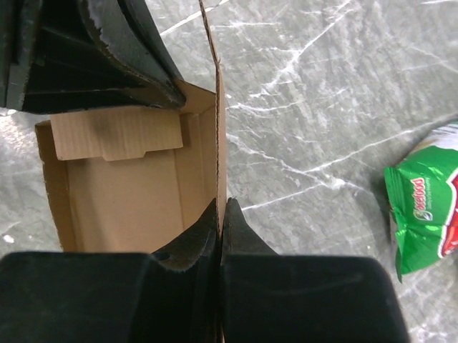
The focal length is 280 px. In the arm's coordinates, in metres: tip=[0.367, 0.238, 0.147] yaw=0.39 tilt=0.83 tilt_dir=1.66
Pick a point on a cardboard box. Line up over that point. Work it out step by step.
Cardboard box: pixel (132, 173)
Spot straight below the gripper: (191, 179)
Offset right in the picture ≈ -0.051 m
Offset up in the picture ≈ 0.006 m
Picture right, in the arm's axes = (cos(yaw), sin(yaw)) = (cos(0.39), sin(0.39)) = (0.925, 0.380)
Picture up, in the arm's axes = (-sin(yaw), cos(yaw)) = (-0.380, 0.925)
Move = offset right × picture right + offset up × picture up = -0.051 × (0.925, 0.380) + 0.006 × (-0.380, 0.925) = (-0.049, -0.014) m
New position = tip + move = (0.367, 0.238) + (-0.049, -0.014) = (0.318, 0.224) m
Length of the move = √((-0.049)² + (-0.014)²) = 0.051 m
Lined up before the move (within 0.02 m)? 0.051 ≥ 0.02, so no
